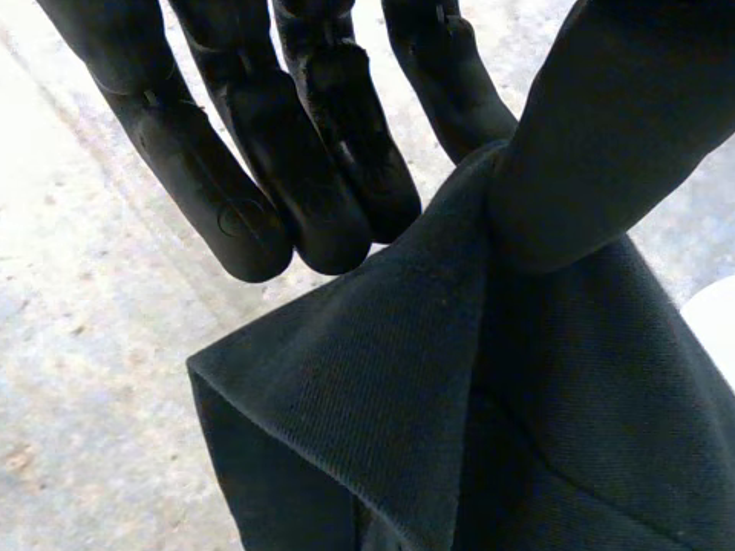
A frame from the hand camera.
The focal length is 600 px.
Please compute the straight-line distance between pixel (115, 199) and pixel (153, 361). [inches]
Looks like 7.1 inches.
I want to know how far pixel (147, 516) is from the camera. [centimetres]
About 62.2 centimetres.
